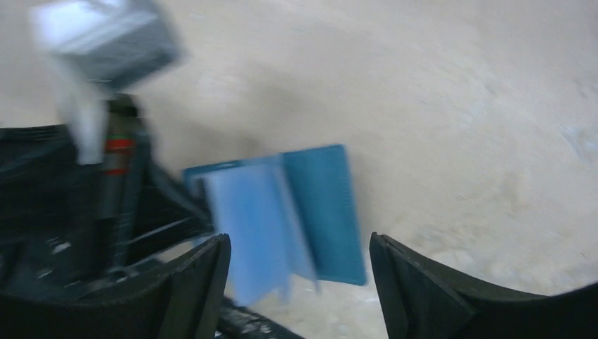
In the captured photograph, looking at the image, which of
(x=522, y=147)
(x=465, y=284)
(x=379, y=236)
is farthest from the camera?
(x=522, y=147)

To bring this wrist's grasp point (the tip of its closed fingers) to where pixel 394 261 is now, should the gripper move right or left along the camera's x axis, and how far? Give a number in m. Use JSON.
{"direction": "right", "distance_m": 0.035}

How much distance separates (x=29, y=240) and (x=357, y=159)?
0.701ft

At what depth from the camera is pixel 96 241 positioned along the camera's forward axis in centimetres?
16.5

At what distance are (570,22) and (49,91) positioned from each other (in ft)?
1.445

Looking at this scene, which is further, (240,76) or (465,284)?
(240,76)

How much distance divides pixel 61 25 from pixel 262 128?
6.18 inches

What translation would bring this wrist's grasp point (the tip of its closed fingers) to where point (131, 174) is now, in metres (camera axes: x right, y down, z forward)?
(-0.089, -0.035, 0.015)

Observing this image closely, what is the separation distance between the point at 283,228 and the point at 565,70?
24.6cm

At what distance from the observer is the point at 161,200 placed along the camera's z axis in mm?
198

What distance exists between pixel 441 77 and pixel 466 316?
0.216 m

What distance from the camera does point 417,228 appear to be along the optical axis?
0.249m

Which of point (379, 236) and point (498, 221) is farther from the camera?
point (498, 221)

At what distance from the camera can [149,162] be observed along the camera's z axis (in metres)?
0.168

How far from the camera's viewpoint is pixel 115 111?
0.149 meters

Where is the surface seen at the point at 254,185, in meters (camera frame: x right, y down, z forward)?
(-0.041, 0.010, 0.253)

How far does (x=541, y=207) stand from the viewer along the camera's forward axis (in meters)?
0.234

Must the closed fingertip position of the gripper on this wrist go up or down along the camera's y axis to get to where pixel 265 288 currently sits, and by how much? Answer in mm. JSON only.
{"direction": "down", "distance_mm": 62}

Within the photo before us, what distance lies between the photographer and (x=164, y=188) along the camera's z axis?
192 mm

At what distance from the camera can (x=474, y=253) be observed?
0.244m

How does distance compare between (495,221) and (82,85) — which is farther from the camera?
(495,221)

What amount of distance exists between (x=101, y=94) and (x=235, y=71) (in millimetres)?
137

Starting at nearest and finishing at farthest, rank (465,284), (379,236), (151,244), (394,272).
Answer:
(465,284)
(394,272)
(379,236)
(151,244)

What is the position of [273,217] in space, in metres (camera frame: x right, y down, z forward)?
(-0.025, 0.037, 0.254)

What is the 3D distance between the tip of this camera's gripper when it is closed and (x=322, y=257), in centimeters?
11.7

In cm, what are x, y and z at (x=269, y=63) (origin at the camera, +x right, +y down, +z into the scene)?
(-2.9, -9.1, 25.4)

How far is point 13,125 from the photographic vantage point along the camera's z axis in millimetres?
294
